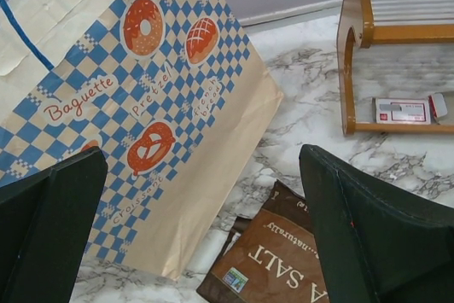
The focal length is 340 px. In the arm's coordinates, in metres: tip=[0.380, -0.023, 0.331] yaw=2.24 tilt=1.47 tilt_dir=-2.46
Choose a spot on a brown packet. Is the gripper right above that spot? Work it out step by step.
Brown packet: at (267, 270)
Going straight down, the gripper lands at: (253, 262)
Error right in the image ≈ 0.015 m
Error up in the image ≈ -0.010 m
Image right, in the arm's axes = (cos(yaw), sin(yaw)) = (cos(2.24), sin(2.24)) = (-0.620, 0.784)
Image up, in the arm's axes = (-sin(yaw), cos(yaw)) = (-0.784, -0.620)
Move = error right × image right + error up × image up = 0.015 × (-0.620, 0.784) + (-0.010) × (-0.784, -0.620) = (-0.001, 0.018) m
Goal = tip + move = (0.380, -0.023) + (-0.001, 0.018) = (0.379, -0.005) m
Length of the move = √((-0.001)² + 0.018²) = 0.018 m
Lined up (within 0.02 m)? 0.018 < 0.02, so yes
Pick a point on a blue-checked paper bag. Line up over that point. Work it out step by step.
Blue-checked paper bag: at (165, 84)
Going straight down, the gripper lands at: (253, 262)
Error right in the image ≈ -0.054 m
Error up in the image ≈ 0.117 m
Image right, in the arm's axes = (cos(yaw), sin(yaw)) = (cos(2.24), sin(2.24)) = (-0.620, 0.784)
Image up, in the arm's axes = (-sin(yaw), cos(yaw)) = (-0.784, -0.620)
Move = error right × image right + error up × image up = -0.054 × (-0.620, 0.784) + 0.117 × (-0.784, -0.620) = (-0.058, -0.115) m
Goal = tip + move = (0.380, -0.023) + (-0.058, -0.115) = (0.322, -0.138) m
Length of the move = √((-0.058)² + (-0.115)²) = 0.129 m
Lined up to begin with (within 0.02 m)? 0.129 ≥ 0.02, so no
